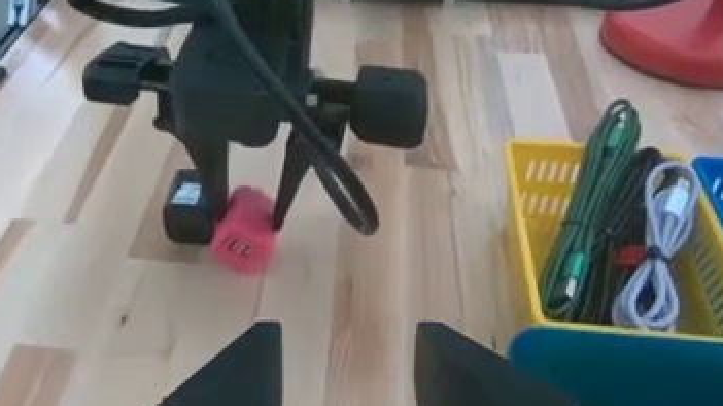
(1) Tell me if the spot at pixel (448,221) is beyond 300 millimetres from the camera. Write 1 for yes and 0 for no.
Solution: 1
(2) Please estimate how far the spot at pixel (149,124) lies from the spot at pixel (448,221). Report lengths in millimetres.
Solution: 243
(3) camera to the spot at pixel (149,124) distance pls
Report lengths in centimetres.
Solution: 51.9
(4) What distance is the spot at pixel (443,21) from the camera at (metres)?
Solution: 0.684
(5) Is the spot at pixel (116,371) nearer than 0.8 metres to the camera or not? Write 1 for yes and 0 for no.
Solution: 1
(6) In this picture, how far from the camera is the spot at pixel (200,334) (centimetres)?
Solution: 37.2
